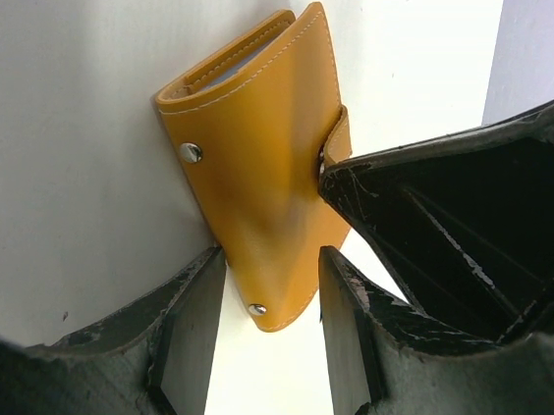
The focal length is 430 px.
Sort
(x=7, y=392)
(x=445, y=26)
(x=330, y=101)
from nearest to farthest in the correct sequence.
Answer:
(x=7, y=392) < (x=330, y=101) < (x=445, y=26)

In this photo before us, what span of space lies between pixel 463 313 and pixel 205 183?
80mm

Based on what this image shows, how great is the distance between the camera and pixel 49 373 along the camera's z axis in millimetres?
42

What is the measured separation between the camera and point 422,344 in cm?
6.7

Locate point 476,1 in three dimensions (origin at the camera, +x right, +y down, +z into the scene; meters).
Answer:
(0.164, -0.169, 0.345)

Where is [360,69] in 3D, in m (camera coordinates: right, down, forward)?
(0.041, -0.068, 0.208)

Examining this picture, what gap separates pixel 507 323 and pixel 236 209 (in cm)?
8.0

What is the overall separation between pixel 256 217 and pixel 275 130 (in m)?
0.029

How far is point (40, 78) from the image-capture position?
0.090 m

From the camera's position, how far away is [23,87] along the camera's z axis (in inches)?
3.46

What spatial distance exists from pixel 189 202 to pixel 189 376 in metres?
0.055

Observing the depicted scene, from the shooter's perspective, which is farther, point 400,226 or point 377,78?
point 377,78

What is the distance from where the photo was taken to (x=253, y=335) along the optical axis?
18.2 cm

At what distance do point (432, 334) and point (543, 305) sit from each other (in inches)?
1.17

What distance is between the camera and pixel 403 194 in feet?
0.408

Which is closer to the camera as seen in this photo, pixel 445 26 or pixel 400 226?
pixel 400 226

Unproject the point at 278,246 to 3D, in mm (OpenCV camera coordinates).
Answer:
(0, 14, 151)

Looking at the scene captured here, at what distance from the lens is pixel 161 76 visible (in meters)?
0.115

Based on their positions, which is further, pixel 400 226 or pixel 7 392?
pixel 400 226

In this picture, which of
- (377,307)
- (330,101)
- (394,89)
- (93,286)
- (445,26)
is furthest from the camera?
(445,26)

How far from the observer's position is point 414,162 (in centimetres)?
11.8

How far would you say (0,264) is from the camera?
0.301 ft

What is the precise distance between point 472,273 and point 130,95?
0.098m
